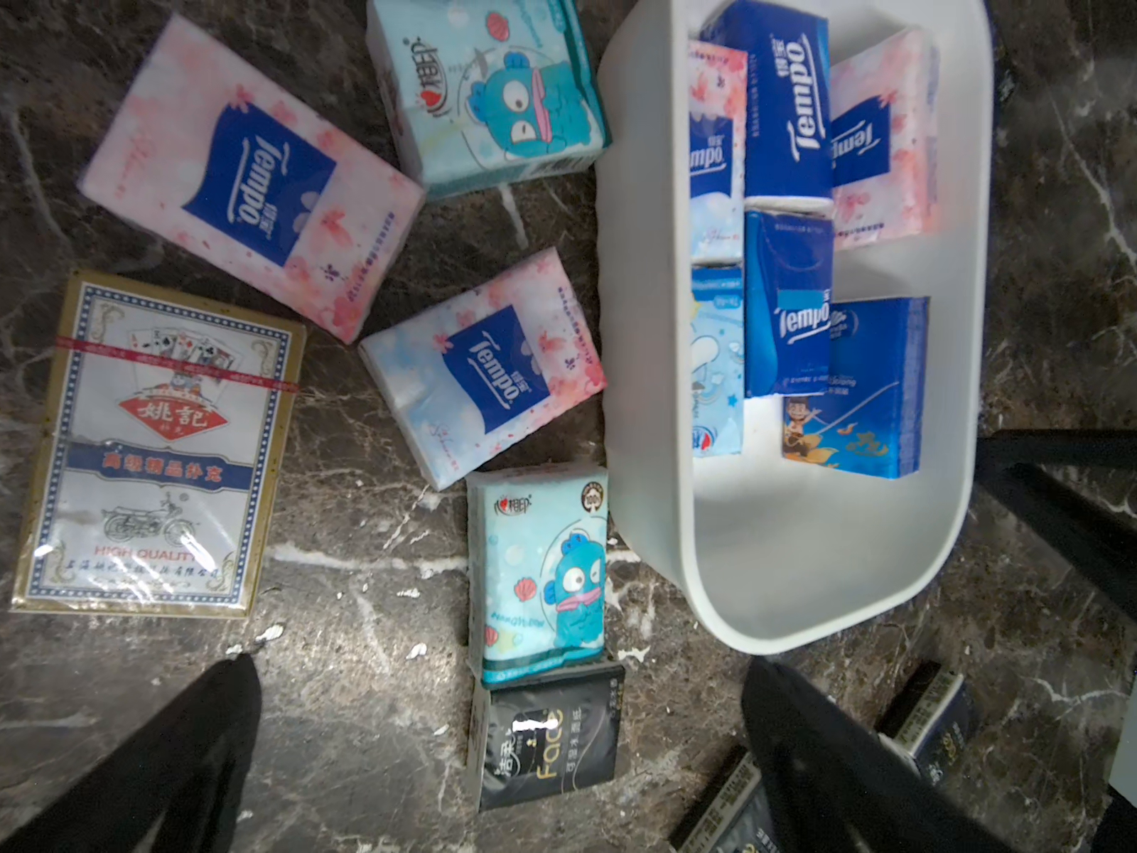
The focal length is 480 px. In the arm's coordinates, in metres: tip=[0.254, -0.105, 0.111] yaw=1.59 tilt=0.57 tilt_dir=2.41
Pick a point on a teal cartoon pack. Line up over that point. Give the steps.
Teal cartoon pack: pixel (535, 510)
Spot straight below the gripper: (410, 538)
Error right in the picture ≈ 0.038 m
Error up in the picture ≈ 0.013 m
Picture right, in the arm's axes = (cos(yaw), sin(yaw)) = (cos(1.59), sin(1.59)) = (-0.019, 1.000)
Picture up, in the arm's axes = (-sin(yaw), cos(yaw)) = (-1.000, -0.019)
Move = error right × picture right + error up × picture up = 0.038 × (-0.019, 1.000) + 0.013 × (-1.000, -0.019) = (-0.014, 0.038) m
Target = tip + move = (0.254, -0.105) + (-0.014, 0.038) = (0.240, -0.067) m
Distance to move = √((-0.014)² + 0.038²) = 0.040 m
Lined up already (within 0.02 m)? 0.040 ≥ 0.02, so no
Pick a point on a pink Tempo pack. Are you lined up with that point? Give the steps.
Pink Tempo pack: pixel (218, 164)
Spot straight below the gripper: (410, 538)
Error right in the picture ≈ -0.056 m
Error up in the picture ≈ 0.110 m
Picture right, in the arm's axes = (cos(yaw), sin(yaw)) = (cos(1.59), sin(1.59)) = (-0.019, 1.000)
Picture up, in the arm's axes = (-sin(yaw), cos(yaw)) = (-1.000, -0.019)
Move = error right × picture right + error up × picture up = -0.056 × (-0.019, 1.000) + 0.110 × (-1.000, -0.019) = (-0.109, -0.058) m
Target = tip + move = (0.254, -0.105) + (-0.109, -0.058) = (0.145, -0.163) m
Distance to move = √((-0.109)² + (-0.058)²) = 0.123 m
Lined up (within 0.02 m)? 0.123 ≥ 0.02, so no
